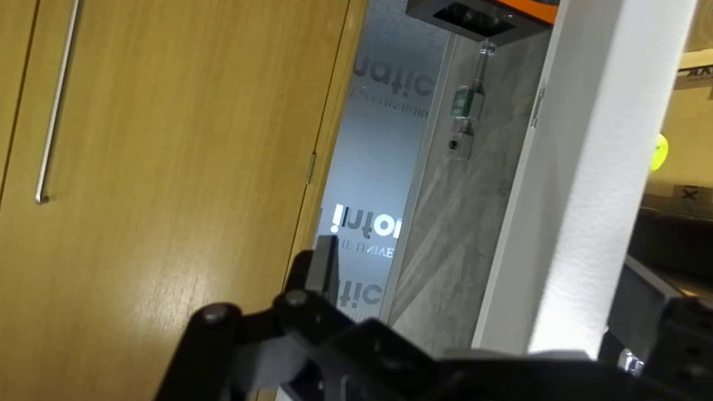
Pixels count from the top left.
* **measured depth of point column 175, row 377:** 8.7 cm.
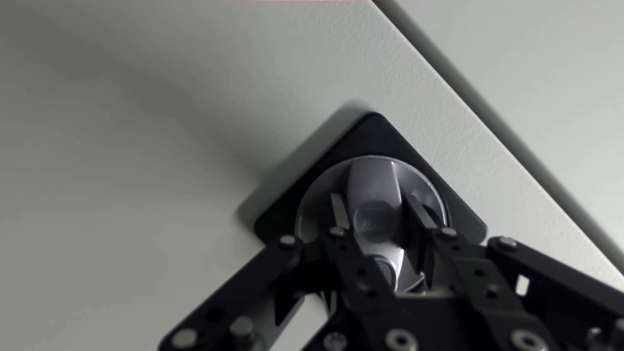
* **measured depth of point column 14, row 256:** 17.5 cm.
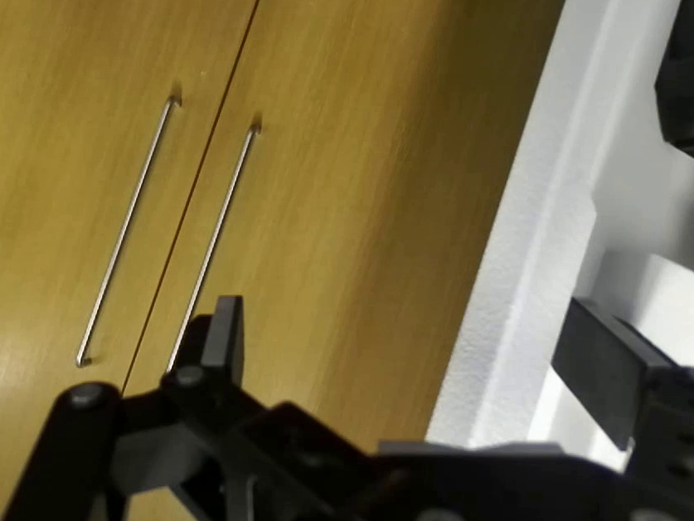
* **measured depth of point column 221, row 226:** 128.1 cm.
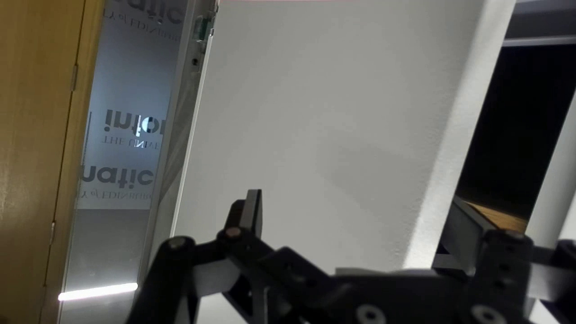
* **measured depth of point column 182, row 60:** 156.1 cm.
